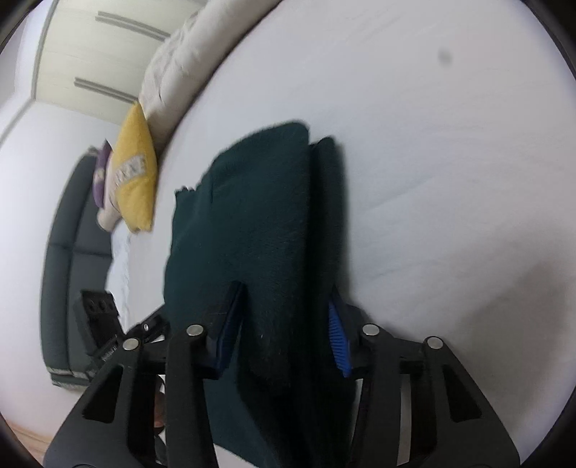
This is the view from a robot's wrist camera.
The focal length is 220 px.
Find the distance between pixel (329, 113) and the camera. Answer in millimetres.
140

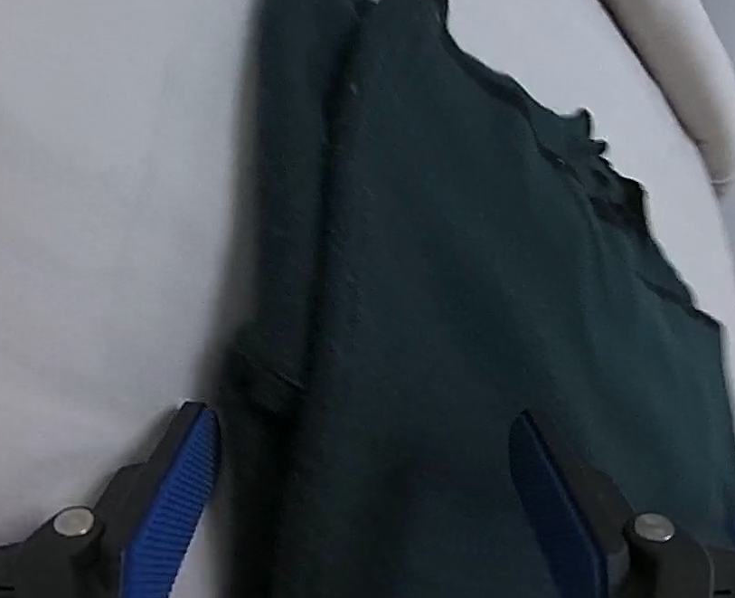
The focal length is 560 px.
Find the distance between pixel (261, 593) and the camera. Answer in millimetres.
105

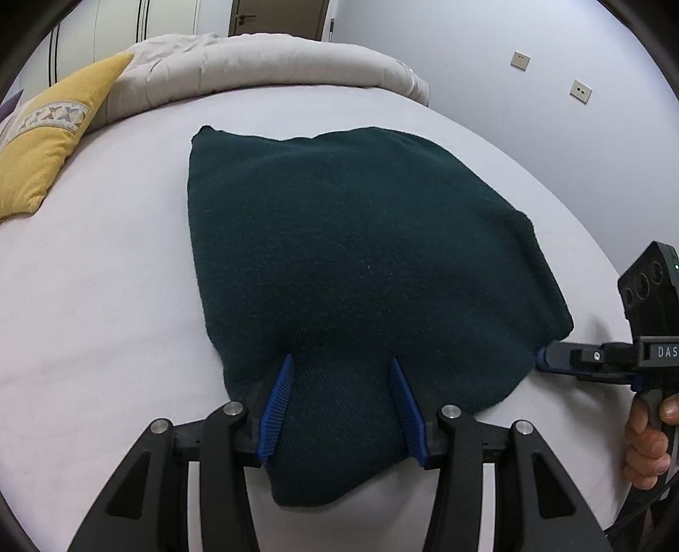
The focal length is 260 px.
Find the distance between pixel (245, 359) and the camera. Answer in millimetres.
106

